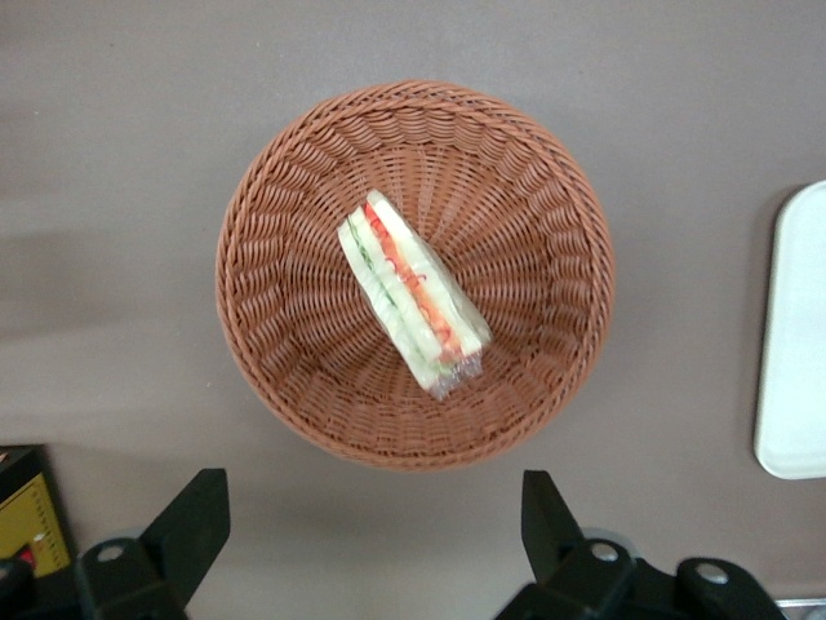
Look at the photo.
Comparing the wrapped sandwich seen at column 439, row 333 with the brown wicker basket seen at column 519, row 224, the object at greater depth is the brown wicker basket.
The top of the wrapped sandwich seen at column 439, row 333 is thirteen centimetres above the tabletop.
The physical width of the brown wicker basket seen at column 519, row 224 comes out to twenty-nine centimetres.
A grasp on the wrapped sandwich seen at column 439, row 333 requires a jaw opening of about five centimetres.
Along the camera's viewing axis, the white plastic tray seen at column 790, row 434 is forty-five centimetres out.
